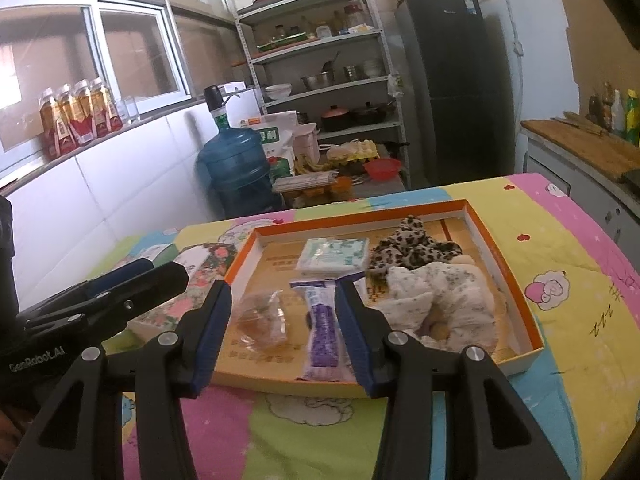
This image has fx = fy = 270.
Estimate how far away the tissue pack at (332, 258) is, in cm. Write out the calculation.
True span ≈ 7.8 cm
Edges: (298, 258), (367, 258)
Span in pixels = 367 − 298 = 69 px
Depth = focal length × true span ÷ span in pixels = 270 × 7.8 ÷ 69 = 30.5 cm
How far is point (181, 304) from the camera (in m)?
0.249
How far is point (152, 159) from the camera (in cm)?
83.0
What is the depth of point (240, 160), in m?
1.073
